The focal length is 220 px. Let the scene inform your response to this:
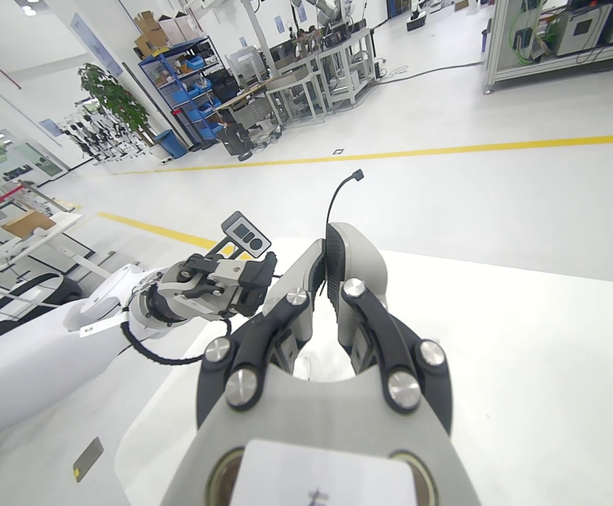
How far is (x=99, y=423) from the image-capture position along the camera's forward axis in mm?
1198

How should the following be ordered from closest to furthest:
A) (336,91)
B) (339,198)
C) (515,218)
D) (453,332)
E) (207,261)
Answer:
(207,261), (453,332), (515,218), (339,198), (336,91)

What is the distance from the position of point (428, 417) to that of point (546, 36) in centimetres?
338.9

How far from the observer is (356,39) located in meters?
3.143

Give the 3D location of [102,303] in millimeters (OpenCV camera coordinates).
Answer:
(-278, 83, 266)

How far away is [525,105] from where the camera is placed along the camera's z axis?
1945mm

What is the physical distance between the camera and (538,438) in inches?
10.47

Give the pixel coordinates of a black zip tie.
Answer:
(358,174)

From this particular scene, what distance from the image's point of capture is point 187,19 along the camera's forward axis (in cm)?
403.2

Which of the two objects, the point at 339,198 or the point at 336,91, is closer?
the point at 339,198

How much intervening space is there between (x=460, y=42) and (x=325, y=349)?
5322 mm

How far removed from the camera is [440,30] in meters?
4.344

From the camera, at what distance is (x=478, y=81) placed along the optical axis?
258.9 cm

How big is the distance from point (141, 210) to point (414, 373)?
4.383 metres

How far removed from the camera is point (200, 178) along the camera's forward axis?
3.506m

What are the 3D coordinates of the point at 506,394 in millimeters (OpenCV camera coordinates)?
(258, 223, 302)

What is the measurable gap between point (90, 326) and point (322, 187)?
2.004 meters

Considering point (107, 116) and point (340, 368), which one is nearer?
point (340, 368)
